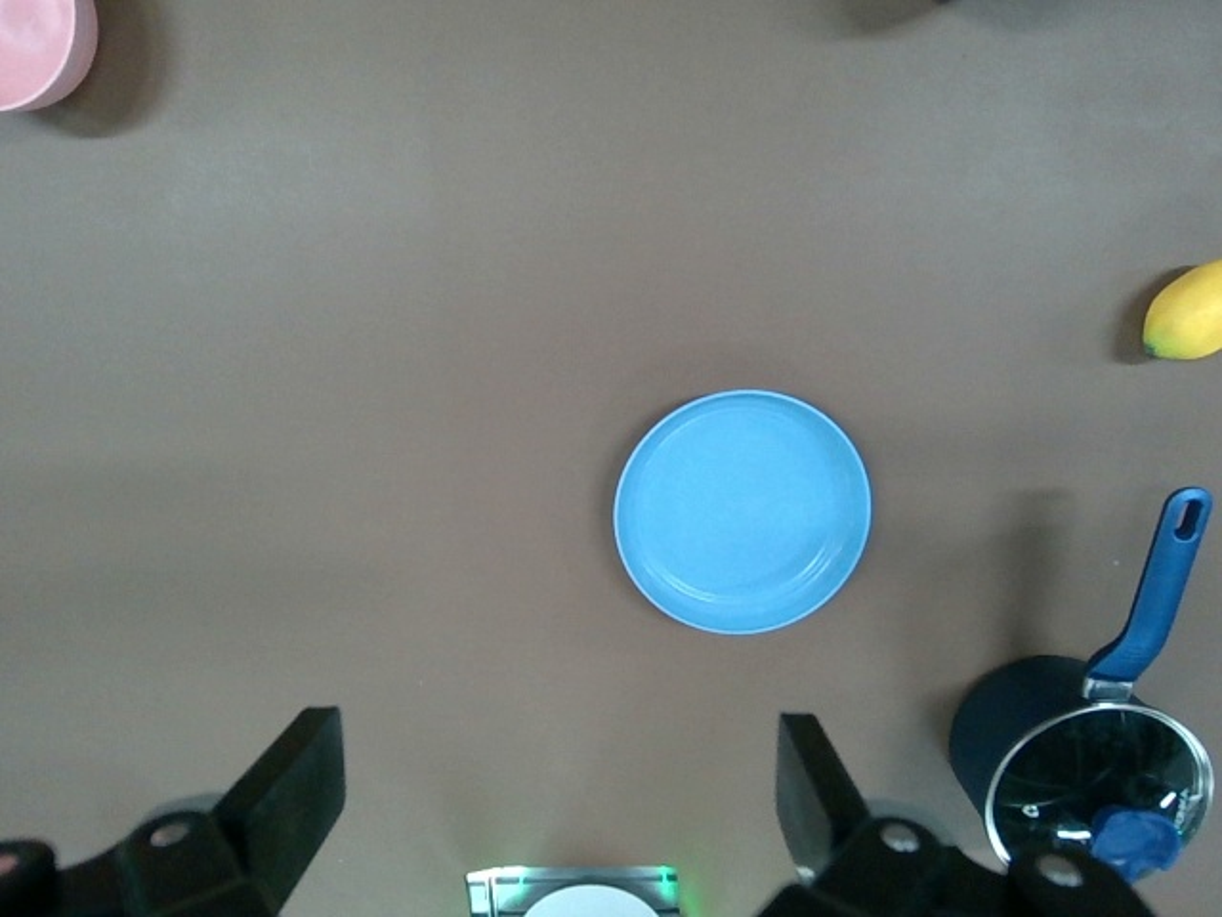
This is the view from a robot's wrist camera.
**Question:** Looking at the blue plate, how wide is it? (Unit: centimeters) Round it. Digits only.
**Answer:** 20

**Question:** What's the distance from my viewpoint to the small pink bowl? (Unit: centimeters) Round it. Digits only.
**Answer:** 51

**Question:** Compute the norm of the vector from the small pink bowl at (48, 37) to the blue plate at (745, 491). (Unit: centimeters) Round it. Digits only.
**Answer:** 59

